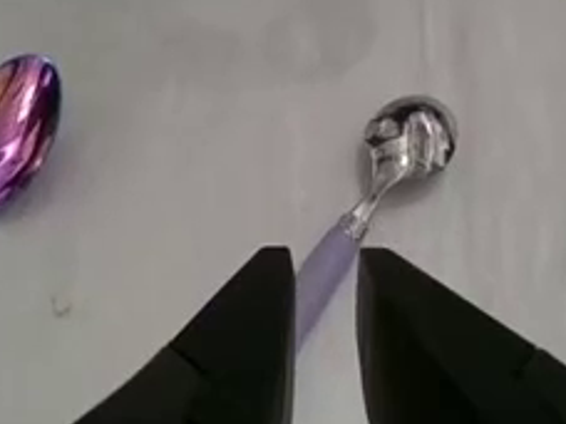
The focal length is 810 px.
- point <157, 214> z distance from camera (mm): 303
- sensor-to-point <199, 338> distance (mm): 78
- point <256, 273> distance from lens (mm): 98
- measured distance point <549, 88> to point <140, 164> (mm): 181
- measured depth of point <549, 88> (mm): 354
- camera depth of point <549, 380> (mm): 72
